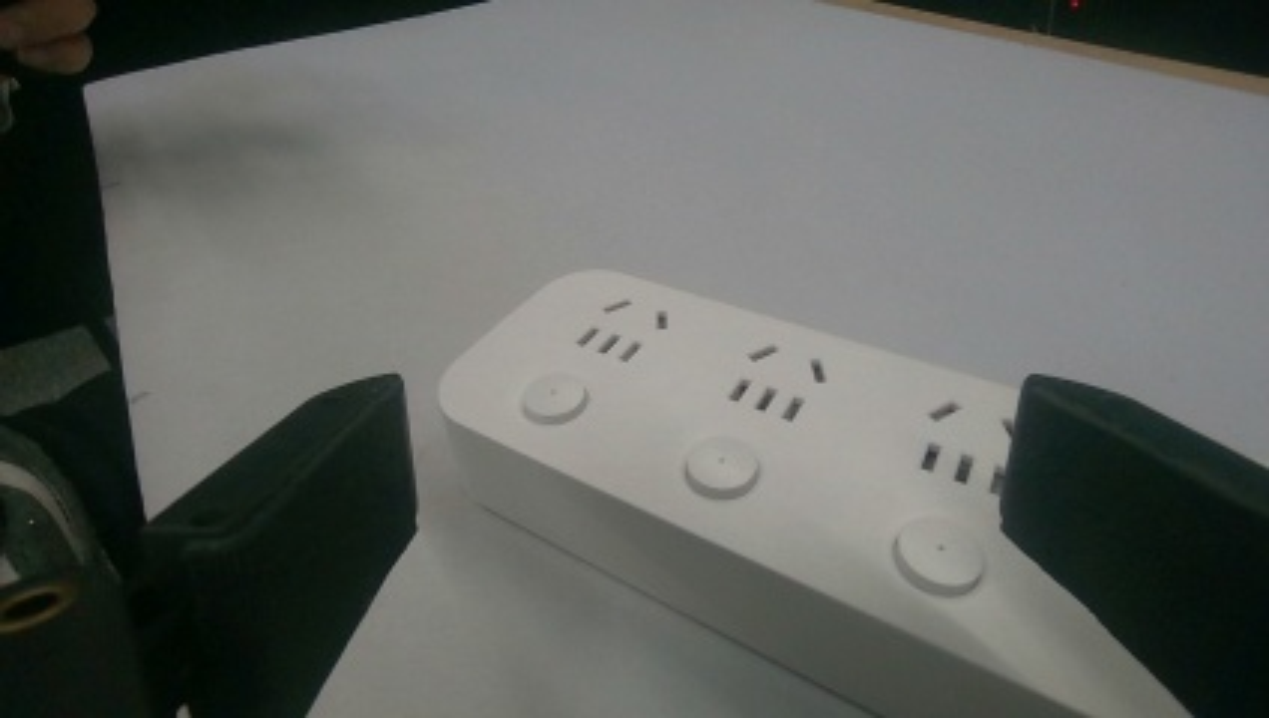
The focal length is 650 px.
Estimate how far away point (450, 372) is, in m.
0.16
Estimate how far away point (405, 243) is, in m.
0.27
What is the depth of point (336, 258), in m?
0.26
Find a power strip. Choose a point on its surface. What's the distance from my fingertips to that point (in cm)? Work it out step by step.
Where the fingertips would meet: at (684, 396), depth ≈ 11.2 cm
Power strip: at (755, 462), depth ≈ 13.0 cm
Forward = object depth - fingertip depth = 13.0 - 11.2 = 1.8 cm
Right of the fingertips ≈ 1.5 cm
Down from the fingertips ≈ 1.4 cm
Total distance = √(forward² + right² + down²) = √(1.8² + 1.5² + 1.4²) = 2.7 cm
